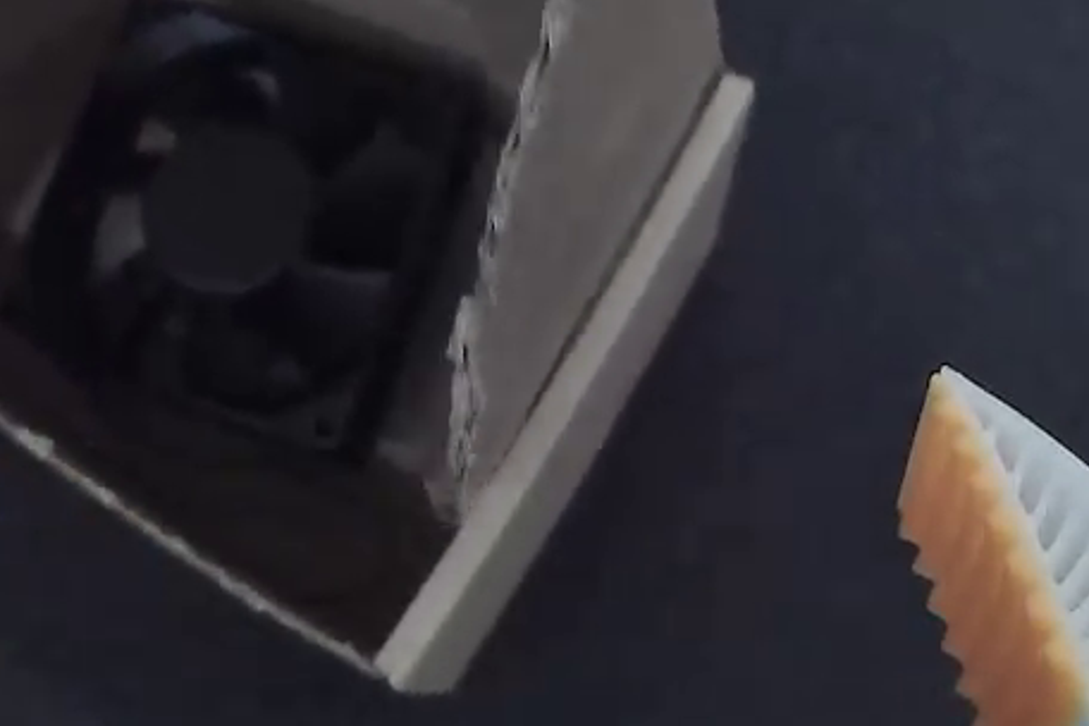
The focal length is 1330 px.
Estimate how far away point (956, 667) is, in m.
0.280
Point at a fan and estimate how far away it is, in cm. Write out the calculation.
Pixel: (249, 194)
Opposite edges: (184, 402), (298, 42)
Apparent span = sqrt((298 - 184)^2 + (402 - 42)^2) = 378 px
True span: about 9.5 cm
Distance from the camera = focal length * true span / apparent span = 1330 * 9.5 / 378 = 33.4 cm
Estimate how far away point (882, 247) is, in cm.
32.3
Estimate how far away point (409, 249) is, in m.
0.306
